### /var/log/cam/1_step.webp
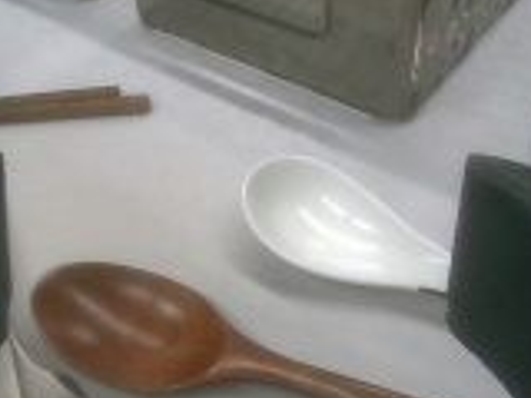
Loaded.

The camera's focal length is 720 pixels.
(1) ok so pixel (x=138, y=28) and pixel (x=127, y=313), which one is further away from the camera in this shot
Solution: pixel (x=138, y=28)
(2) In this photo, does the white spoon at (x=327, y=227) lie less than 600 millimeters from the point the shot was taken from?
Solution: yes
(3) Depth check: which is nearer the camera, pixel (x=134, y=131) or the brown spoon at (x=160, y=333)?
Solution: the brown spoon at (x=160, y=333)
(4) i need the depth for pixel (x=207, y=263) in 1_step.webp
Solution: 258 millimeters
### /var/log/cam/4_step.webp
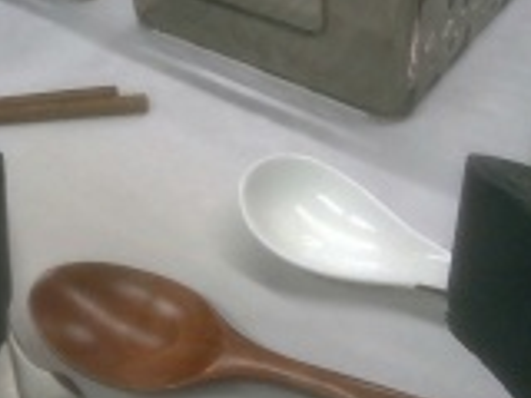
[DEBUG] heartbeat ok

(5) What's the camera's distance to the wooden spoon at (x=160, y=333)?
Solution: 219 millimeters
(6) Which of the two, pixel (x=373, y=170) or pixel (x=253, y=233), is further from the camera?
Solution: pixel (x=373, y=170)
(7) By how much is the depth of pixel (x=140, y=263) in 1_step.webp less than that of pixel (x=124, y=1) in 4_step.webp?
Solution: 116 millimeters
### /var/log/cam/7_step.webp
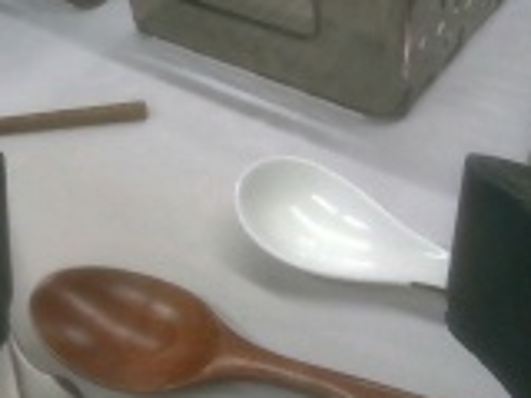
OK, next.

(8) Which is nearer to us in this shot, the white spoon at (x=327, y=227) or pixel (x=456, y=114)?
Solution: the white spoon at (x=327, y=227)
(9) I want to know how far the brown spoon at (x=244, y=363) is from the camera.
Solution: 221 millimeters
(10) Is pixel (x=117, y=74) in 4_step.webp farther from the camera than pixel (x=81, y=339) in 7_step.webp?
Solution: yes
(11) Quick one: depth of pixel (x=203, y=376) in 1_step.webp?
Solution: 217 millimeters
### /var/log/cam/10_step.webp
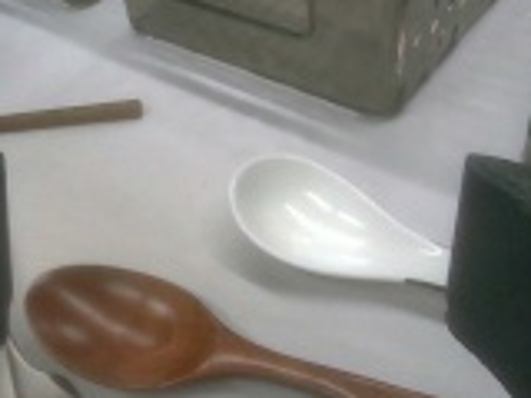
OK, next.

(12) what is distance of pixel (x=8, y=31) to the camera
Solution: 376 millimeters
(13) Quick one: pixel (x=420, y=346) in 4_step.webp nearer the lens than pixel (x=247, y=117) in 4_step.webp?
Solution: yes
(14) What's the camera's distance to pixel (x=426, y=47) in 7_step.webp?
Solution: 292 millimeters
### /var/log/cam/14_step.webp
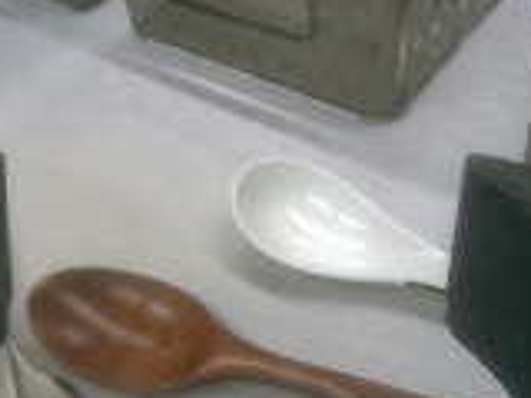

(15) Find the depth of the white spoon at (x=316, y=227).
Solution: 255 millimeters
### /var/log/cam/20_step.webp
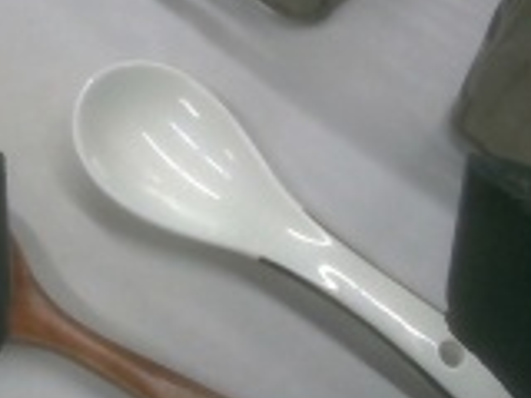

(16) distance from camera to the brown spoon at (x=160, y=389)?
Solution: 173 millimeters
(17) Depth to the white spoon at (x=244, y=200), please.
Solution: 195 millimeters
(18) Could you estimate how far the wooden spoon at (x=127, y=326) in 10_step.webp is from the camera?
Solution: 224 millimeters
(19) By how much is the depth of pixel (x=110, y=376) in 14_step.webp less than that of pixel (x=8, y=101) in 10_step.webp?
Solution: 116 millimeters
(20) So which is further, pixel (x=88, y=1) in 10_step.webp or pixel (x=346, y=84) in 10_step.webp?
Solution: pixel (x=88, y=1) in 10_step.webp
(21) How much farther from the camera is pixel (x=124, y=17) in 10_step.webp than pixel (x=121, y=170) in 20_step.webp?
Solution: 179 millimeters
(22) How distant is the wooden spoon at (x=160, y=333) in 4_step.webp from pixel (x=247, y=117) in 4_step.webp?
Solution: 118 millimeters
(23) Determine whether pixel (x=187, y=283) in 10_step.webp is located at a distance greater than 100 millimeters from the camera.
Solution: yes
